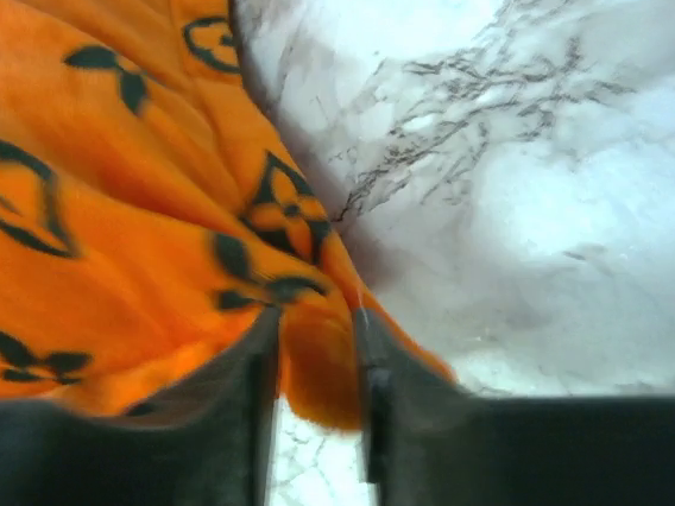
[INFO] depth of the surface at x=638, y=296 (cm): 15.5
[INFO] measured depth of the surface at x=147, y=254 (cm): 18.1
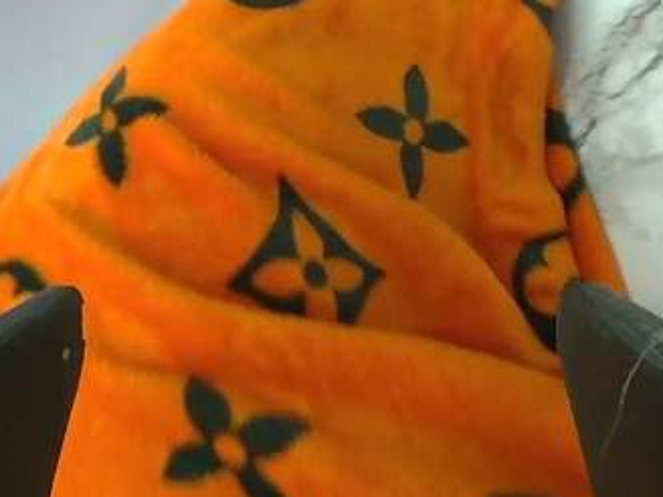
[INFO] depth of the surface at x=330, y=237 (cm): 29.5
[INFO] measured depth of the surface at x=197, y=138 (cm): 30.3
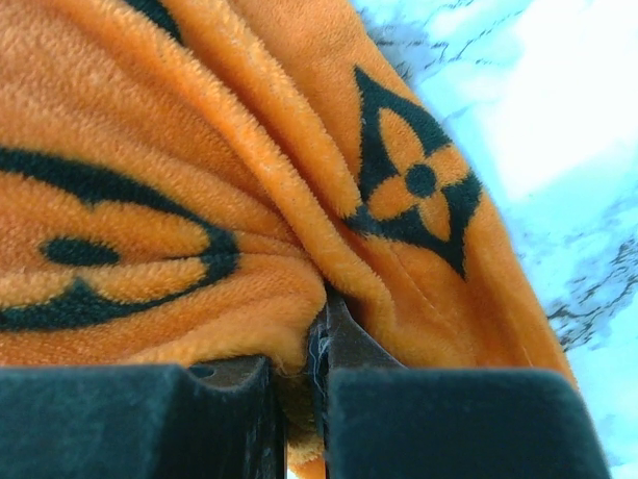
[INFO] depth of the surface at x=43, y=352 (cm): 9.9
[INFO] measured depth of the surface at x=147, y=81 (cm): 12.0
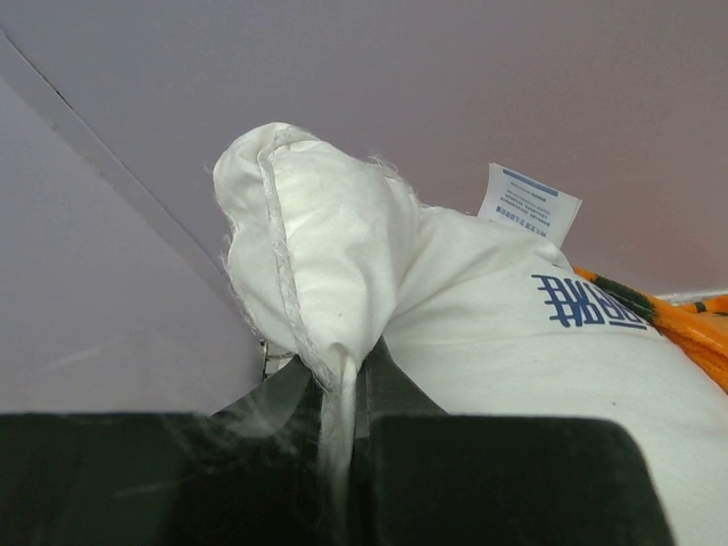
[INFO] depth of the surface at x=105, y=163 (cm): 39.6
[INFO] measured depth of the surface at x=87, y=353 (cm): 35.8
